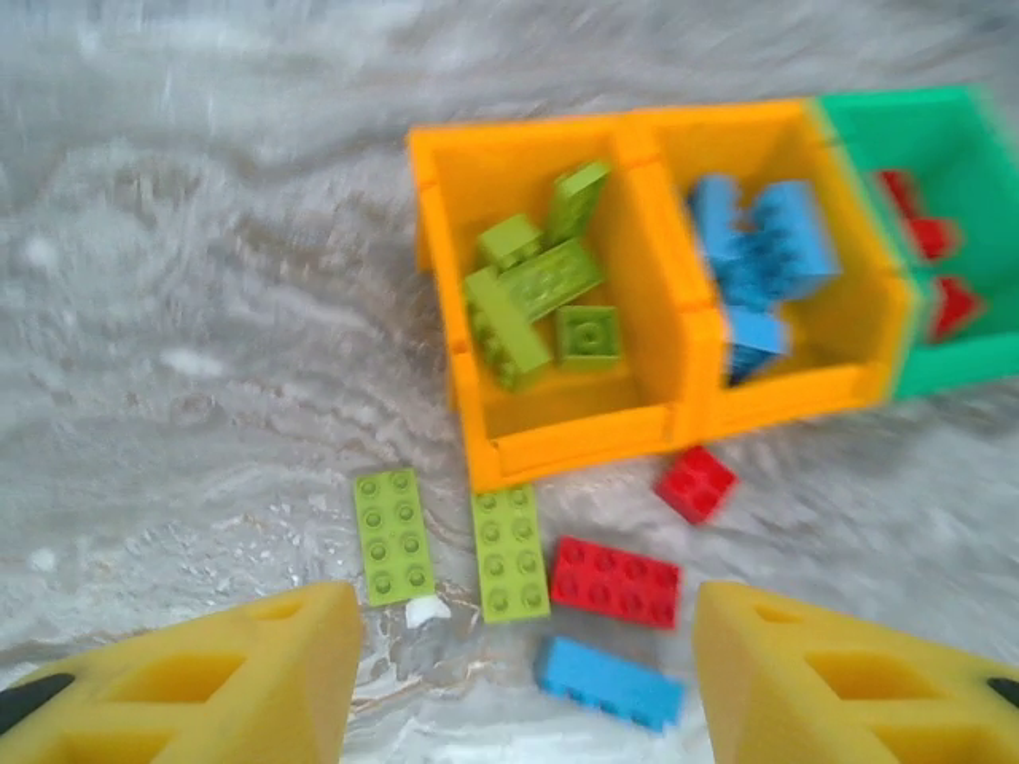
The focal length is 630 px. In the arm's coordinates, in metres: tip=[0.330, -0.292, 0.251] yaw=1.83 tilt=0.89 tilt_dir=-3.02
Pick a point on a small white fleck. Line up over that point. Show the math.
Small white fleck: at (425, 610)
Where the gripper would land: (448, 653)
Offset right in the image ≈ -0.011 m
Offset up in the image ≈ 0.020 m
Image right, in the arm's axes = (cos(yaw), sin(yaw)) = (cos(1.83), sin(1.83)) = (-0.256, 0.967)
Image up, in the arm's axes = (-sin(yaw), cos(yaw)) = (-0.967, -0.256)
Move = offset right × image right + offset up × image up = -0.011 × (-0.256, 0.967) + 0.020 × (-0.967, -0.256) = (-0.017, -0.016) m
Goal = tip + move = (0.330, -0.292) + (-0.017, -0.016) = (0.313, -0.308) m
Distance to move = √((-0.017)² + (-0.016)²) = 0.023 m
Lined up before the move (within 0.02 m)? 0.023 ≥ 0.02, so no
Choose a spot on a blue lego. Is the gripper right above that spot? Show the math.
Blue lego: at (610, 682)
Where the gripper would land: (448, 653)
Offset right in the image ≈ 0.071 m
Offset up in the image ≈ -0.012 m
Image right, in the arm's axes = (cos(yaw), sin(yaw)) = (cos(1.83), sin(1.83)) = (-0.256, 0.967)
Image up, in the arm's axes = (-sin(yaw), cos(yaw)) = (-0.967, -0.256)
Move = offset right × image right + offset up × image up = 0.071 × (-0.256, 0.967) + (-0.012) × (-0.967, -0.256) = (-0.007, 0.072) m
Goal = tip + move = (0.330, -0.292) + (-0.007, 0.072) = (0.323, -0.220) m
Distance to move = √((-0.007)² + 0.072²) = 0.072 m
Lined up (within 0.02 m)? 0.072 ≥ 0.02, so no
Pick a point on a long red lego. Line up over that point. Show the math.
Long red lego: at (615, 581)
Where the gripper would land: (448, 653)
Offset right in the image ≈ 0.079 m
Offset up in the image ≈ 0.033 m
Image right, in the arm's axes = (cos(yaw), sin(yaw)) = (cos(1.83), sin(1.83)) = (-0.256, 0.967)
Image up, in the arm's axes = (-sin(yaw), cos(yaw)) = (-0.967, -0.256)
Move = offset right × image right + offset up × image up = 0.079 × (-0.256, 0.967) + 0.033 × (-0.967, -0.256) = (-0.052, 0.068) m
Goal = tip + move = (0.330, -0.292) + (-0.052, 0.068) = (0.278, -0.224) m
Distance to move = √((-0.052)² + 0.068²) = 0.086 m
Lined up before the move (within 0.02 m)? 0.086 ≥ 0.02, so no
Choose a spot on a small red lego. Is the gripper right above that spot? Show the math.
Small red lego: at (696, 483)
Where the gripper would land: (448, 653)
Offset right in the image ≈ 0.127 m
Offset up in the image ≈ 0.083 m
Image right, in the arm's axes = (cos(yaw), sin(yaw)) = (cos(1.83), sin(1.83)) = (-0.256, 0.967)
Image up, in the arm's axes = (-sin(yaw), cos(yaw)) = (-0.967, -0.256)
Move = offset right × image right + offset up × image up = 0.127 × (-0.256, 0.967) + 0.083 × (-0.967, -0.256) = (-0.113, 0.102) m
Goal = tip + move = (0.330, -0.292) + (-0.113, 0.102) = (0.217, -0.190) m
Distance to move = √((-0.113)² + 0.102²) = 0.152 m
Lined up (within 0.02 m)? 0.152 ≥ 0.02, so no
